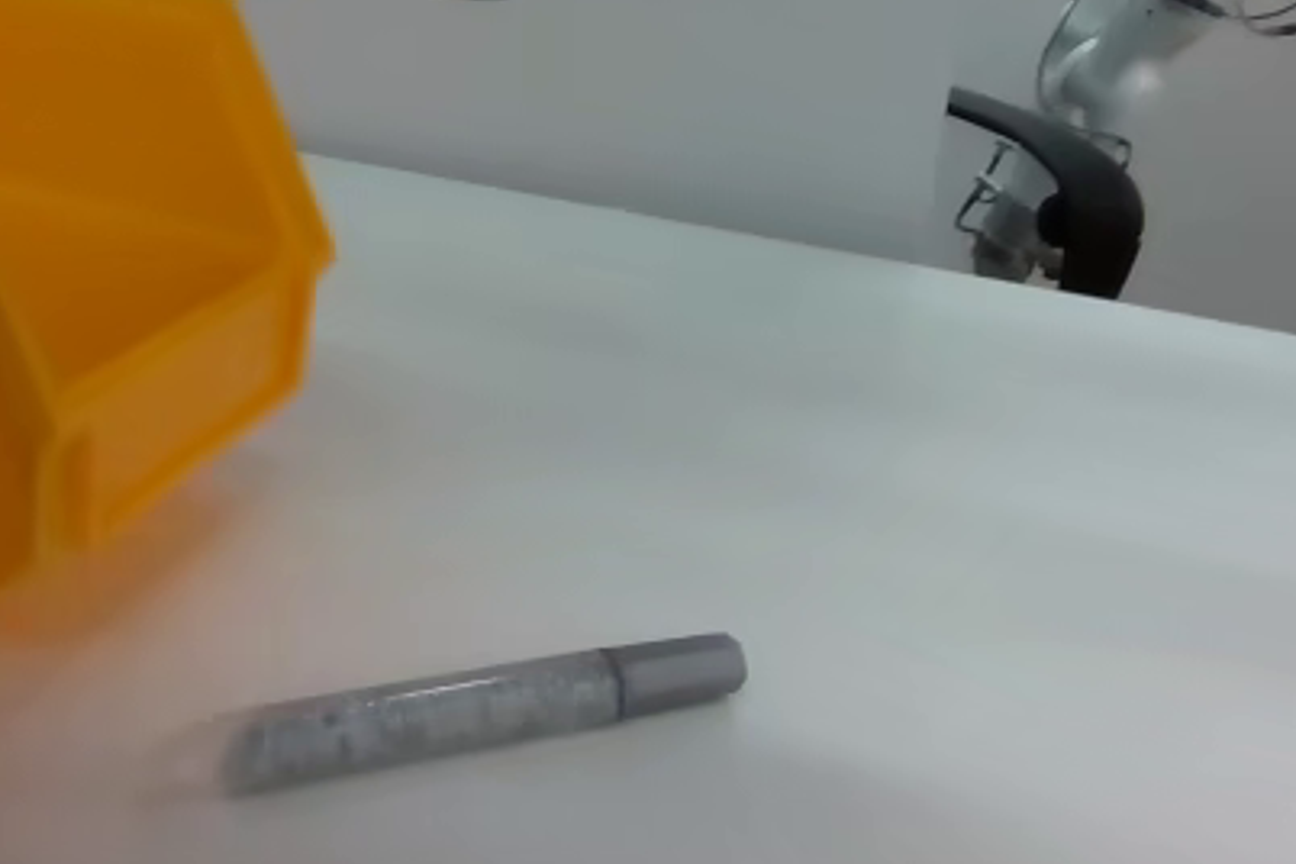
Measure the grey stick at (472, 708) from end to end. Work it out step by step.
Physical span ≈ 12.1 cm
Endpoints: (180, 765), (743, 657)
Apparent span = sqrt((743 - 180)^2 + (765 - 657)^2) = 573 px
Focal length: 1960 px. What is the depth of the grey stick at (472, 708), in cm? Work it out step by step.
Depth = focal length * physical span / apparent span = 1960 * 12.1 / 573 = 41.4 cm
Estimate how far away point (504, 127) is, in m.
0.82
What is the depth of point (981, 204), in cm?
212.9
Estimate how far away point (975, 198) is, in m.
2.16
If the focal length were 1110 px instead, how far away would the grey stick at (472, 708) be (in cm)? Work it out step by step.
Depth = focal length * physical span / apparent span = 1110 * 12.1 / 573 = 23.4 cm
